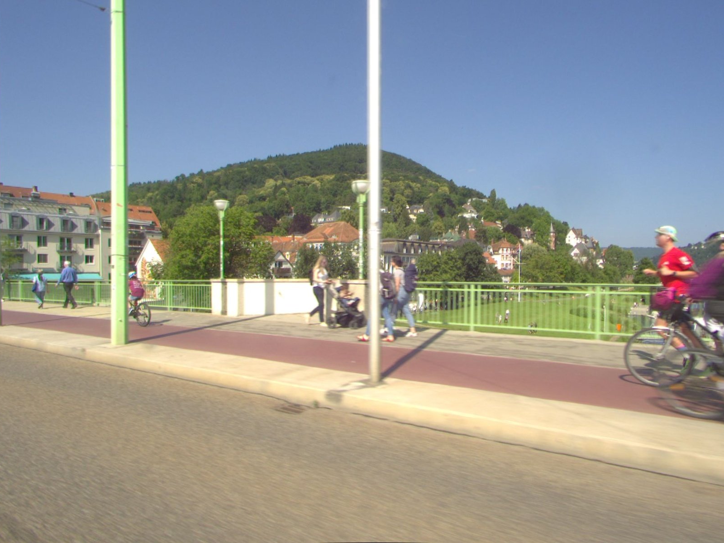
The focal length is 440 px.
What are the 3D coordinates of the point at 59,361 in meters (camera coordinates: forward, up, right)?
(8.14, -1.57, -5.48)

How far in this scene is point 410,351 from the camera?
25.1 feet

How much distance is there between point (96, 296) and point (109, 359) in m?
12.6

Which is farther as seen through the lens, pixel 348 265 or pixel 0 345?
pixel 348 265

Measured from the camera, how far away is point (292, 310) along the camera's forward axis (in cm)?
1403

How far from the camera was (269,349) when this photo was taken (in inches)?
313

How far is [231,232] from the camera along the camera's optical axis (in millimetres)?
49497

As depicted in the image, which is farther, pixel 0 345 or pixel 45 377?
pixel 0 345

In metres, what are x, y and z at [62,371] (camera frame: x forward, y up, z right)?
(7.32, -1.57, -4.89)

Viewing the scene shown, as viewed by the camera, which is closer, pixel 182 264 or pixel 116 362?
pixel 116 362

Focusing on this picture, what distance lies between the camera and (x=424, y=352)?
295 inches

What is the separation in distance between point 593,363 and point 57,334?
11.0m

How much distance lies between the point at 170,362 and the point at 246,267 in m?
44.7

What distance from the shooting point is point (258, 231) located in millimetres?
56501

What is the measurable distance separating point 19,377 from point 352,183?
756 cm

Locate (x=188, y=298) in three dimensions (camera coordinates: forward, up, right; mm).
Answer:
(15277, -883, -5911)

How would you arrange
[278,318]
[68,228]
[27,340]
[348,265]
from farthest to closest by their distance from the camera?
[68,228]
[348,265]
[278,318]
[27,340]

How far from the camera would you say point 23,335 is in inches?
402

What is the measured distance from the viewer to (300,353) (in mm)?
7569

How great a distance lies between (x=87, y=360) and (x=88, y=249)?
76.5 metres

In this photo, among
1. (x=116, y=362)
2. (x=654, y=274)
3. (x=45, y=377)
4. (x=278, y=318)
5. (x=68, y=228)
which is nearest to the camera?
(x=654, y=274)

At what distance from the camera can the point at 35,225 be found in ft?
225

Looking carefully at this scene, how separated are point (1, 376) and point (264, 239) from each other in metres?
48.1
